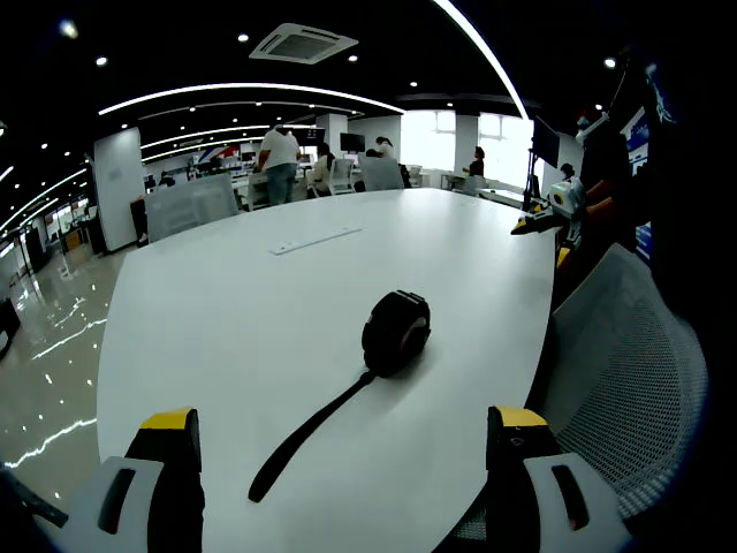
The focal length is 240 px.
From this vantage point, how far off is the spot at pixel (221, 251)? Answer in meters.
The camera is 0.617m from the spot at pixel (221, 251).

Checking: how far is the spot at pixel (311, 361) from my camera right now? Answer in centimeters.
That's 29.0cm.

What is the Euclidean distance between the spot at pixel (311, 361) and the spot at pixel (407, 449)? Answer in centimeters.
About 15.5cm, straight-line.

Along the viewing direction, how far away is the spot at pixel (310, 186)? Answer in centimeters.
That's 326.4cm.

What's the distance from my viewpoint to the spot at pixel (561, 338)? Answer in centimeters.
Approximately 29.5cm.

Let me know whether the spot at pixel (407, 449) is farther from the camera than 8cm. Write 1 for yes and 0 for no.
1

